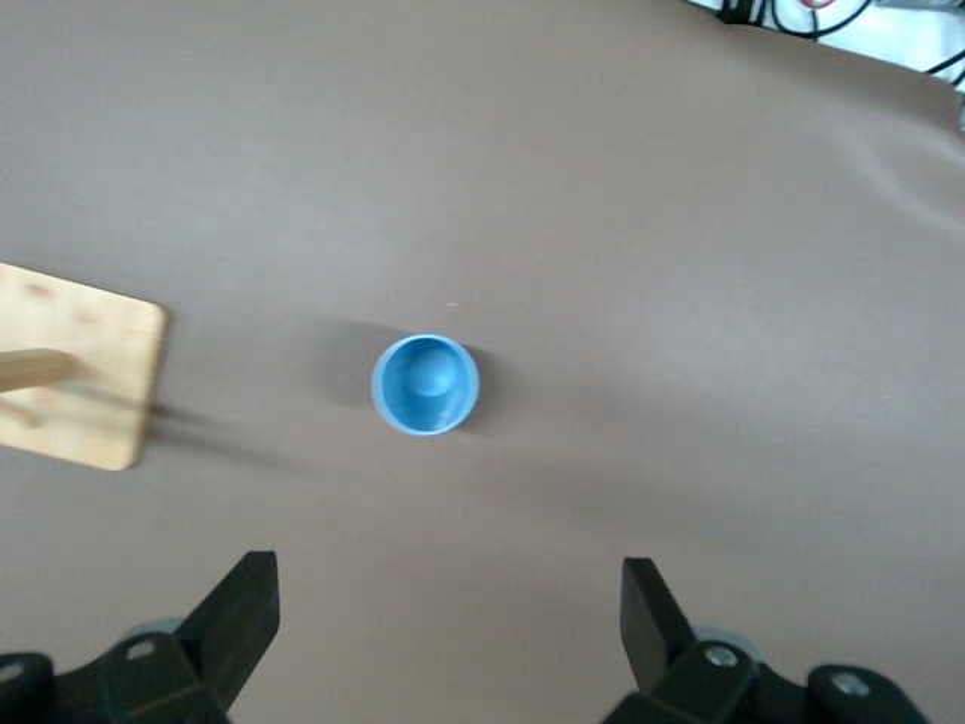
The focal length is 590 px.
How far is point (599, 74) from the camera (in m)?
0.543
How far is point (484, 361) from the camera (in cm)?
56.2
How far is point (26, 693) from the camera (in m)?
0.095
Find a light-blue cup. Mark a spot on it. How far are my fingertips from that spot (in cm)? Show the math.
Where the fingertips would meet: at (450, 589), depth ~ 16.4 cm
Light-blue cup: at (427, 376), depth ~ 55.4 cm
Ahead = object depth - fingertip depth = 55.4 - 16.4 = 39.0 cm
Right of the fingertips ~ -4.6 cm
Down from the fingertips ~ -5.5 cm
Distance = sqrt(ahead**2 + right**2 + down**2) = sqrt(39.0**2 + (-4.6)**2 + (-5.5)**2) = 39.7 cm
